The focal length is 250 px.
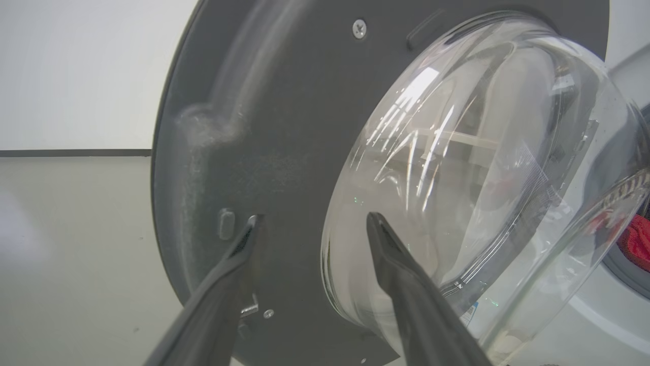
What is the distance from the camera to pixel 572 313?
41.1 centimetres
